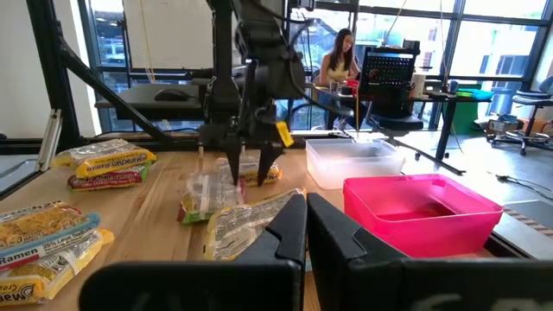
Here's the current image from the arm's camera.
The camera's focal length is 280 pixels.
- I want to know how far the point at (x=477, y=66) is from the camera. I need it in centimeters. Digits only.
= 402.7
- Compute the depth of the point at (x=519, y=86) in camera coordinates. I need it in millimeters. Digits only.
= 4200
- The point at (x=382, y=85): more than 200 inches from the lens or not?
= No
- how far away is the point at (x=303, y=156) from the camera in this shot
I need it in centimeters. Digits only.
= 72.5
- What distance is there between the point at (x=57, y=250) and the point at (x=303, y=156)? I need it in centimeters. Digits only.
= 53.1
